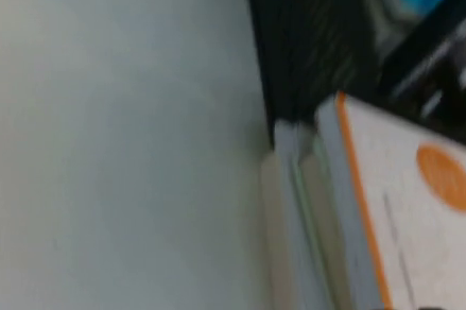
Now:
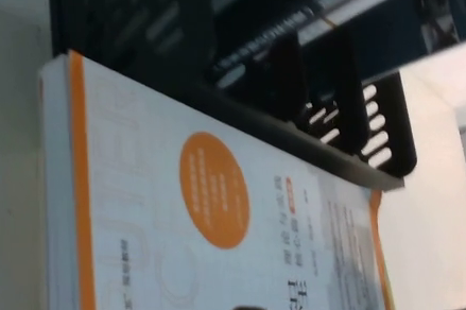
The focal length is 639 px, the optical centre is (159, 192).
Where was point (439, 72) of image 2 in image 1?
out of view
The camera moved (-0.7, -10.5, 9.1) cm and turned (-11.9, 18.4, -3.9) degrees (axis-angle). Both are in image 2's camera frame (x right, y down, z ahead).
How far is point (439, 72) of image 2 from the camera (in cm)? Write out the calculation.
In image 1: out of view, so can't triangulate
Depth ≈ 85.3 cm
